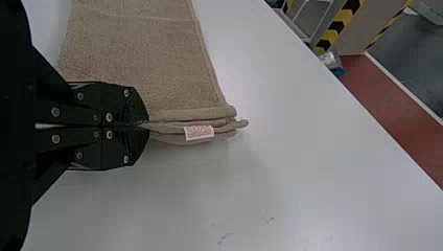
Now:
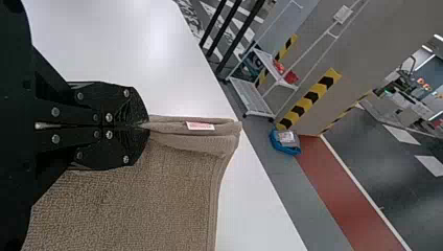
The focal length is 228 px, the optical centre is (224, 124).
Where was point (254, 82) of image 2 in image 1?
[281, 7]
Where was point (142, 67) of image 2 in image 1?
out of view
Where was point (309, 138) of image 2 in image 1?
[352, 57]
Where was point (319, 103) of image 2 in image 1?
[360, 11]
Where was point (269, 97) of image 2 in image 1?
[300, 19]
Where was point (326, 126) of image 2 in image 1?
[371, 40]
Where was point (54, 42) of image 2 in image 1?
out of view
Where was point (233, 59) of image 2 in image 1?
out of view
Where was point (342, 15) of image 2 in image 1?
out of view
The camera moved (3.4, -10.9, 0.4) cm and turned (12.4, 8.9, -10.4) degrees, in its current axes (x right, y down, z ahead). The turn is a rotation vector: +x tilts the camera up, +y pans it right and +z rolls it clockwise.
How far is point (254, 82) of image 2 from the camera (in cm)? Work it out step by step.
Match in image 1: (281, 7)
Lens distortion: small
Without the rotation = (281, 7) rotated by (-12.4, -8.9, 10.4) degrees = (255, 74)
Shift in y = 74 - 82 = -8 px, too small to triangulate
Estimated depth ≈ 281.0 cm
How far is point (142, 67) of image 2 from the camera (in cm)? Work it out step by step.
Match in image 1: out of view, so can't triangulate
Estimated depth ≈ 50.6 cm
